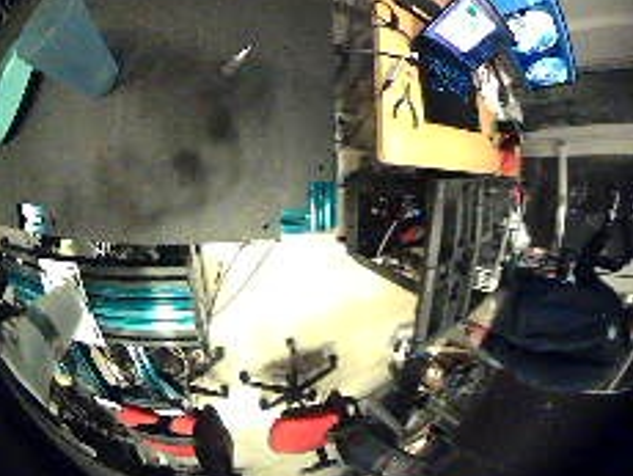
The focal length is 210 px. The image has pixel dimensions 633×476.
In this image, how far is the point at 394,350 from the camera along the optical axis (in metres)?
2.216

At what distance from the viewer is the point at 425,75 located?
0.420 meters

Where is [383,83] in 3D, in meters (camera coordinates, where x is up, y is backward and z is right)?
(0.330, -0.373, 0.152)

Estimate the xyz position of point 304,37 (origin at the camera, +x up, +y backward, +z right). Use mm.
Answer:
(354, -271, -25)

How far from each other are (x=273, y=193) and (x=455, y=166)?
1.845 feet

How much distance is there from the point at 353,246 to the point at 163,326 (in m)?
0.970

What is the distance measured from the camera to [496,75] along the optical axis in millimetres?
670

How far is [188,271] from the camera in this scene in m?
0.401

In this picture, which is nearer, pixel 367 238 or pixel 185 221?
pixel 185 221

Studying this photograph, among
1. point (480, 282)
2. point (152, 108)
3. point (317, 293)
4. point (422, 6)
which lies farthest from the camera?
point (317, 293)

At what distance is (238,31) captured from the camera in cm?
22.7

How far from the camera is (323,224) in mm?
398

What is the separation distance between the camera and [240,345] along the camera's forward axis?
148.7cm

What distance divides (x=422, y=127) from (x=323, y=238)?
1140 millimetres

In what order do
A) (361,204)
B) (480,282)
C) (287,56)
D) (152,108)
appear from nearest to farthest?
1. (152,108)
2. (287,56)
3. (480,282)
4. (361,204)

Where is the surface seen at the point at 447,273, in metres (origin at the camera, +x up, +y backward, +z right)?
(-0.107, -0.499, 0.326)

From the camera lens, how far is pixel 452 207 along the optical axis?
465 mm

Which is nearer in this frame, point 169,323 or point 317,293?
point 169,323

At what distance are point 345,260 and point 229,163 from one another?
1.468 meters

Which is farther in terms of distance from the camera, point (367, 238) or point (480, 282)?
point (367, 238)

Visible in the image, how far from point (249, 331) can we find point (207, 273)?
54.4 centimetres

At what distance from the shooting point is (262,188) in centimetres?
31.7

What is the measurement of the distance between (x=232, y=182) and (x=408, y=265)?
5.169 ft
